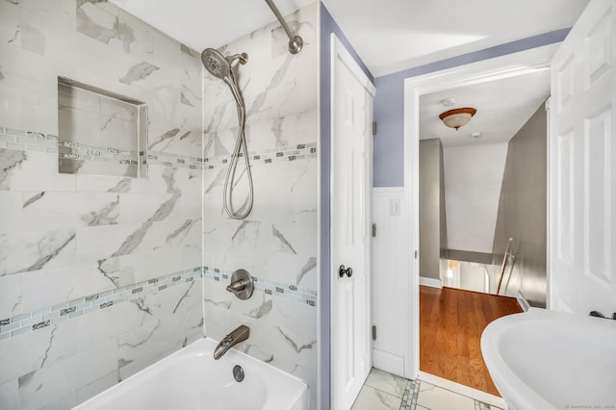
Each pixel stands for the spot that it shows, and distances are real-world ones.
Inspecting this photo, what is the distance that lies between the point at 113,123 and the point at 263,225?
3.02 feet

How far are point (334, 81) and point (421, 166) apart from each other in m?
3.19

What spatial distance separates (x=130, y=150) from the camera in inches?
52.7

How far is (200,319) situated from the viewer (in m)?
1.65

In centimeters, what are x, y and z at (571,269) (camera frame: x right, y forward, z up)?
(122, 116, -30)

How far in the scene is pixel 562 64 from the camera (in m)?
1.28

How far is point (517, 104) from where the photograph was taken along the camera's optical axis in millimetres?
2580

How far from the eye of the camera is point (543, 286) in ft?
7.82

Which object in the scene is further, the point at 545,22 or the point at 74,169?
the point at 545,22

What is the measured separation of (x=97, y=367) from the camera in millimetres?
1171

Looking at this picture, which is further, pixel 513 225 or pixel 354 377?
pixel 513 225

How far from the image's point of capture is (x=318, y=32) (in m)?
1.21

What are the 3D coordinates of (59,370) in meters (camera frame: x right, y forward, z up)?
(-1.05, 1.06, -0.70)

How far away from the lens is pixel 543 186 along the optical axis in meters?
2.55

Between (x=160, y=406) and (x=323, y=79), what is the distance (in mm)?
1897

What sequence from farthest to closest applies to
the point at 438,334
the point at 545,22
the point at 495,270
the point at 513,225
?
the point at 495,270
the point at 513,225
the point at 438,334
the point at 545,22

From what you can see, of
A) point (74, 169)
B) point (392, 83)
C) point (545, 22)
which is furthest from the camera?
point (392, 83)

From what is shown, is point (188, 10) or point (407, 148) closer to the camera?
point (188, 10)

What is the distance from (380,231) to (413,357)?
93 cm

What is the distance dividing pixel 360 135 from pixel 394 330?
4.79ft

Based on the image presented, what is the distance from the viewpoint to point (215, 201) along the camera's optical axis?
160cm

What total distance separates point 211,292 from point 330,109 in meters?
1.34

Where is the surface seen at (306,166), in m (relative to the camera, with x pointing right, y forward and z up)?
(-0.01, 1.27, 0.19)
